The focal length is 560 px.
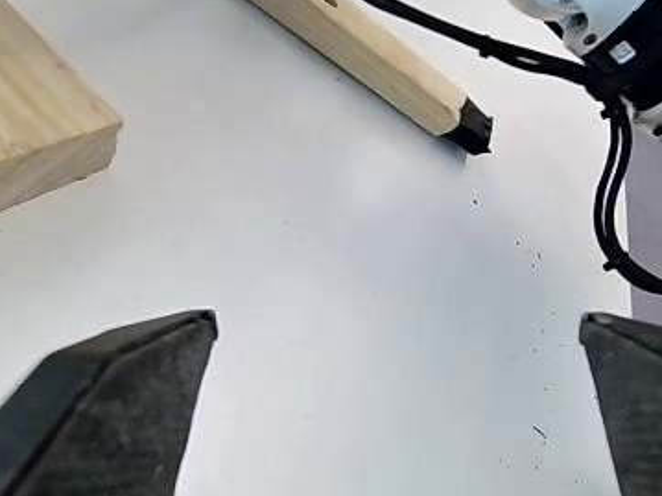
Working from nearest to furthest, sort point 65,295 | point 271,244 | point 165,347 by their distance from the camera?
point 165,347
point 65,295
point 271,244

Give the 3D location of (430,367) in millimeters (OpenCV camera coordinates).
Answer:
(44, 53, 241)

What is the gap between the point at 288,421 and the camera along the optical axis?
19.0cm

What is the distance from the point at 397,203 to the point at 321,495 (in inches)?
6.26

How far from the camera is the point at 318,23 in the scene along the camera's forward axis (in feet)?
0.996

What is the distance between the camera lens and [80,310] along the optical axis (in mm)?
175

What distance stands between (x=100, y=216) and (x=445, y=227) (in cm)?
18.0

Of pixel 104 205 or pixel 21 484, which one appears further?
pixel 104 205

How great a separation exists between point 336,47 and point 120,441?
27.5 centimetres

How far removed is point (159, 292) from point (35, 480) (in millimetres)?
138

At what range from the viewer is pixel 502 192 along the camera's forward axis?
36.7 centimetres

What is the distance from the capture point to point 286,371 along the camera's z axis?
201 millimetres

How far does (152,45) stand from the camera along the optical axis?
25.6cm

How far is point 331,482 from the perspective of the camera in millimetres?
186

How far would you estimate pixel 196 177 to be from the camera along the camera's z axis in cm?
22.7

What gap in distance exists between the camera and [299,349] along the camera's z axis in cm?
20.9

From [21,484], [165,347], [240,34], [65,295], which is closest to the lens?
[21,484]

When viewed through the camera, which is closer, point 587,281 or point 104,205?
point 104,205

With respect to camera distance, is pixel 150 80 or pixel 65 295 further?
pixel 150 80

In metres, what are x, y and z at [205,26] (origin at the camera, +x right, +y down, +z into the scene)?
(-0.059, -0.106, 0.283)

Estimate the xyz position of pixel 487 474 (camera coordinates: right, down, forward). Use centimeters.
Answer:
(6.6, 9.6, 22.6)

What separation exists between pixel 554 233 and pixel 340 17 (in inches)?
7.85

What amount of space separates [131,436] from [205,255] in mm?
139
